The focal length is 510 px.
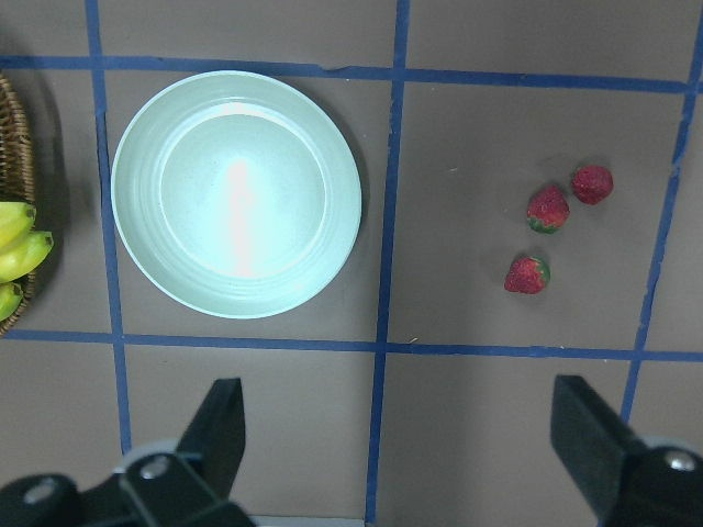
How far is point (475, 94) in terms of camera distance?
41.3 cm

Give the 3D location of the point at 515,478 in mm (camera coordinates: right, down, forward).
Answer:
(154, 214, 508)

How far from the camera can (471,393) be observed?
0.482 meters

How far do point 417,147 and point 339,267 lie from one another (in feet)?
0.386

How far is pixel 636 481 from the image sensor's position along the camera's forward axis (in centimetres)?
9.6

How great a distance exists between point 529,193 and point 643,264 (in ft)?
0.402

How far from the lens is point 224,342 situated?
464 mm

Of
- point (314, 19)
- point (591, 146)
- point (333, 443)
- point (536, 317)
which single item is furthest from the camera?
point (333, 443)

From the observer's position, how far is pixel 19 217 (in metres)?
0.349

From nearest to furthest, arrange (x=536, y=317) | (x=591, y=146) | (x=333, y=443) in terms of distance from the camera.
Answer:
1. (x=591, y=146)
2. (x=536, y=317)
3. (x=333, y=443)

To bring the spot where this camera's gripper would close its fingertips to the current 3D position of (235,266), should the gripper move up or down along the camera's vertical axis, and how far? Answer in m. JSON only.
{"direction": "up", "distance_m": 0.035}

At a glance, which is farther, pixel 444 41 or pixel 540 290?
pixel 540 290

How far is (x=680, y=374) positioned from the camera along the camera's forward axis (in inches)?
18.90

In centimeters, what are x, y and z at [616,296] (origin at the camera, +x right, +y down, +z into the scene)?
(23.0, 3.1, 45.9)

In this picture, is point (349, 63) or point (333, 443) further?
point (333, 443)

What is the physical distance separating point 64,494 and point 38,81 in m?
0.416

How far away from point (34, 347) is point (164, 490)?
1.495 feet

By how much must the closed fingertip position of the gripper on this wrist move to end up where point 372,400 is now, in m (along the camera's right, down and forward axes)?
(0.000, 0.091, 0.323)

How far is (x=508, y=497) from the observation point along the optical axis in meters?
0.514

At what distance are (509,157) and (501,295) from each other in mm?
121

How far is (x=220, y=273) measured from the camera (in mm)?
438

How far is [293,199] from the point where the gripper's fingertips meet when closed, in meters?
0.289

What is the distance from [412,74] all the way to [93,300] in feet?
1.099

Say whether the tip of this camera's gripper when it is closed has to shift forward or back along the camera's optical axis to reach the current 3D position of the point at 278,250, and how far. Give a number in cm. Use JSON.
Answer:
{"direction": "forward", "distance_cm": 27.6}

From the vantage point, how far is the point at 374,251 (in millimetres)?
445

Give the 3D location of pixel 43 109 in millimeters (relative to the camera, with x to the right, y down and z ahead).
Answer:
(-255, -123, 411)

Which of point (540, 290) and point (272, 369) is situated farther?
point (272, 369)
